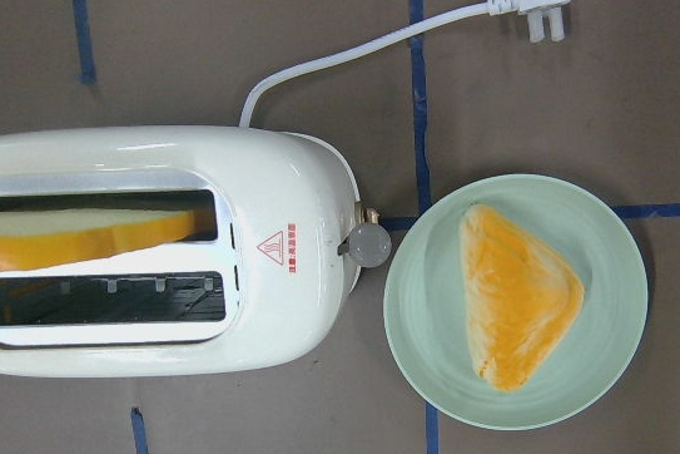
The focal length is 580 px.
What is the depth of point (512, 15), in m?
0.418
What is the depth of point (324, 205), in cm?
29.6
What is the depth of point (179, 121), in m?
0.434
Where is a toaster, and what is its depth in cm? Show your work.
Position in the image: (242, 296)
Opposite edges: (185, 127), (185, 373)
Size in the image = 373 - 127 = 246 px
Physical size ≈ 12.8 cm
Distance = focal length * physical size / size in the image = 580 * 12.8 / 246 = 30.2 cm
